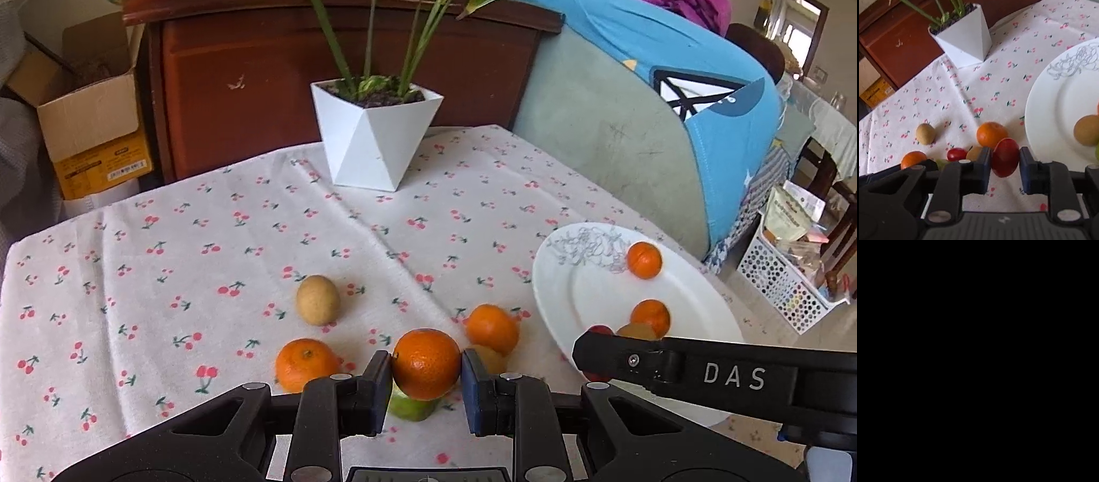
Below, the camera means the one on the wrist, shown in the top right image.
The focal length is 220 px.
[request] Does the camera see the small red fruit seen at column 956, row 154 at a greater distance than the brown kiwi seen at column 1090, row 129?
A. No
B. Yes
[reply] B
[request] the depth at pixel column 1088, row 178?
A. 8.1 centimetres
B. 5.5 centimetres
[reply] A
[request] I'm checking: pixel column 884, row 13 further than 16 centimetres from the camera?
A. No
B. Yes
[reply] B
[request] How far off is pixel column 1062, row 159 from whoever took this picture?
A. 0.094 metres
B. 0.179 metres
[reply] B
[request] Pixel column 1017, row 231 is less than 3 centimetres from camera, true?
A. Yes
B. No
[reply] B
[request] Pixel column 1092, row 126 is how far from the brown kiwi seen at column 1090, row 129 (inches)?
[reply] 0.1 inches.
